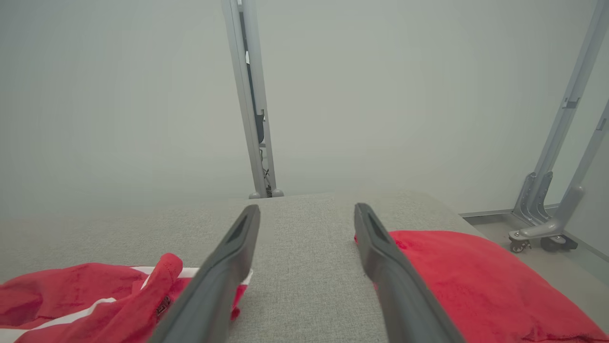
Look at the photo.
For the surface at (117, 37) versus the surface at (121, 293), closer to the camera is the surface at (121, 293).
The range from the camera to the surface at (254, 225) is 9.6cm.
The direct distance between the surface at (271, 266) and the surface at (68, 28) works out to 79.5cm.
The z-distance from the camera to the surface at (362, 144) is 77.6cm.
The distance between the lens and the surface at (271, 266) is 30.9cm.
The surface at (495, 43) appears at a camera distance of 66.0cm.
From the viewpoint of this photo, the surface at (68, 28) is 56.2cm away.
